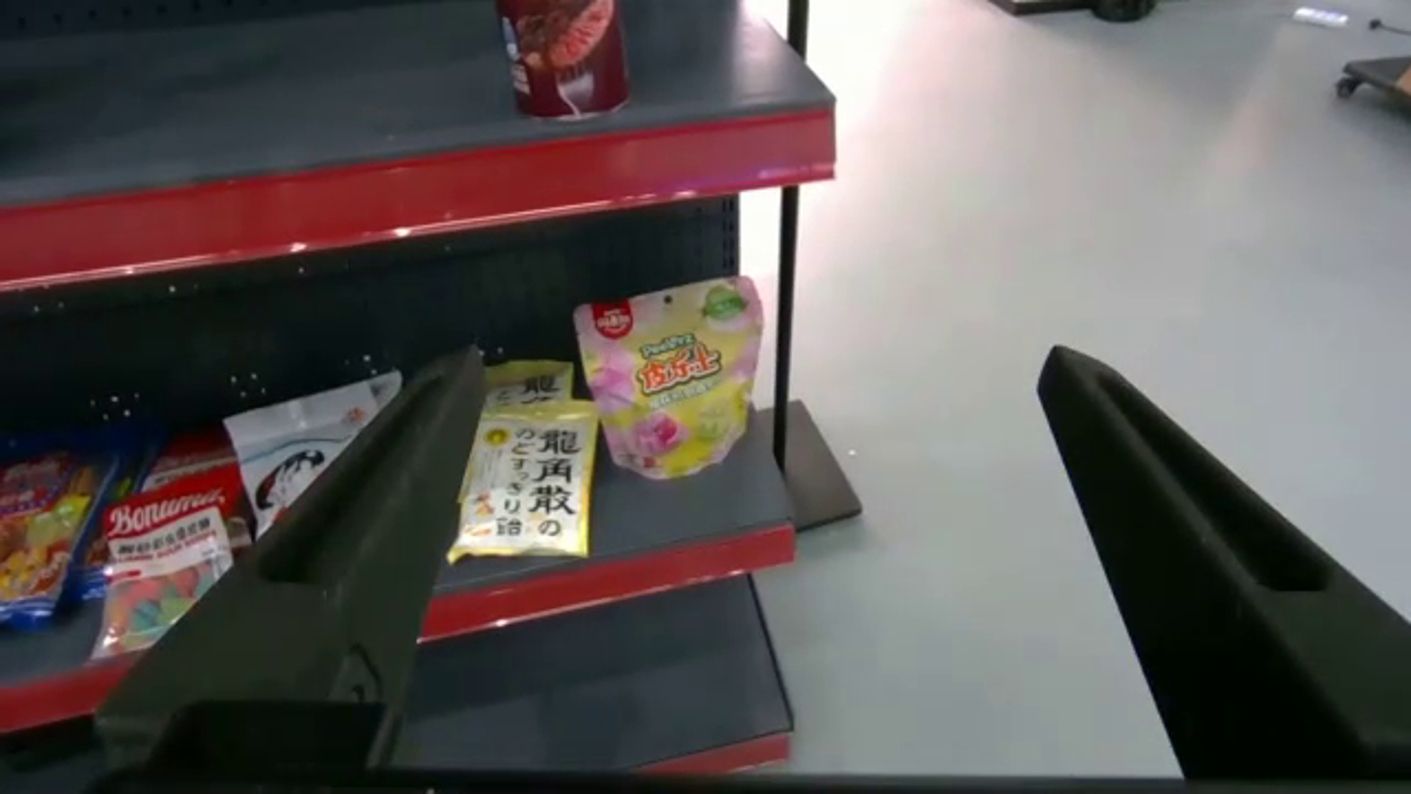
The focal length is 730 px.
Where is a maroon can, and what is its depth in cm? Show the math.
Pixel: (580, 76)
Opposite edges: (510, 59), (625, 59)
Span in the image = 625 - 510 = 115 px
Physical span ~ 6.0 cm
Depth = focal length * physical span / span in the image = 730 * 6.0 / 115 = 38.1 cm
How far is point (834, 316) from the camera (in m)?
1.705
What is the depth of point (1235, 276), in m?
1.845
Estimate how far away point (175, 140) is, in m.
0.401
